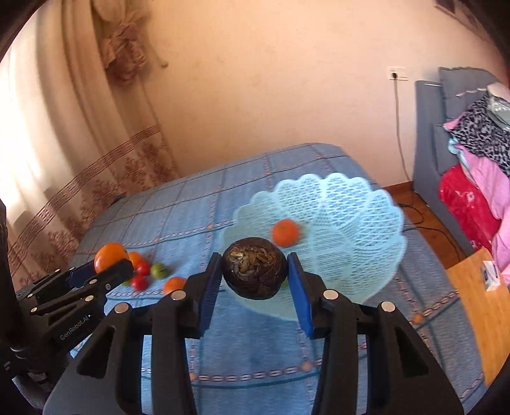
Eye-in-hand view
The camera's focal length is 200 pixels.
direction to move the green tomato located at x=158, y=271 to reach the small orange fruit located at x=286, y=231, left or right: right
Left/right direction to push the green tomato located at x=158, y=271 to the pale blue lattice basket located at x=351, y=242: right.
